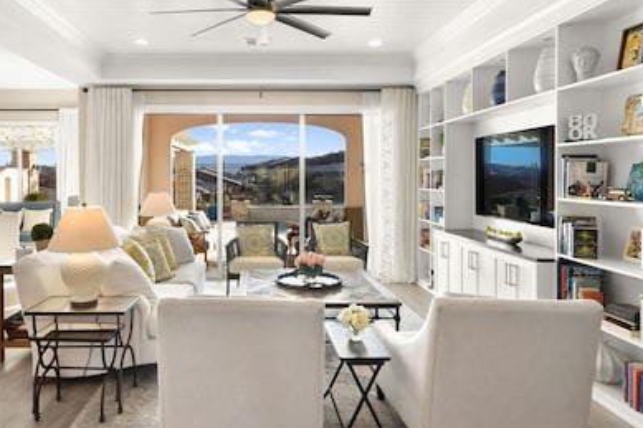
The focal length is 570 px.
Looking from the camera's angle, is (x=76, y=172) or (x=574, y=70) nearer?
(x=574, y=70)

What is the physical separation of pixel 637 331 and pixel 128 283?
307cm

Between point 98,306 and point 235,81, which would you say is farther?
point 235,81

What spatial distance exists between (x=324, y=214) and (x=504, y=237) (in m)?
2.99

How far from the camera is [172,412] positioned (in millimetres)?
2532

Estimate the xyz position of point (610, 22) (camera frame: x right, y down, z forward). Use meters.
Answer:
(1.93, -1.30, 4.00)

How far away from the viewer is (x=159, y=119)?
7.31m

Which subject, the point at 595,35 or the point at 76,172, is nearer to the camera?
the point at 595,35

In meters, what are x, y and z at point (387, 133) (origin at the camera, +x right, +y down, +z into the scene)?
(0.81, -1.03, 7.23)

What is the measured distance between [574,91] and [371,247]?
3.83 m

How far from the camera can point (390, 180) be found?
730 cm

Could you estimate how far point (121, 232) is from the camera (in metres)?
5.04

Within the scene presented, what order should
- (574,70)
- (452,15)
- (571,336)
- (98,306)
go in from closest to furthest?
(571,336) → (98,306) → (574,70) → (452,15)

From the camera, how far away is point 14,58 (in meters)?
5.71

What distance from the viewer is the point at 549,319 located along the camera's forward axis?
98.5 inches

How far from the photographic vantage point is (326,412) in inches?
132

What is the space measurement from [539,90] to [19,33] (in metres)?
4.05

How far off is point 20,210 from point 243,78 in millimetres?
3600

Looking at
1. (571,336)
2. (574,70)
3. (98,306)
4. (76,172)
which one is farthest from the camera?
(76,172)

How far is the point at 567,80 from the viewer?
408 cm

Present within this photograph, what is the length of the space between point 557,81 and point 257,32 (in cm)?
276

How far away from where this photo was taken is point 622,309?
3.62 m

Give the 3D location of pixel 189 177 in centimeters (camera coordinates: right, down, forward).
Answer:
(-179, -49, 748)
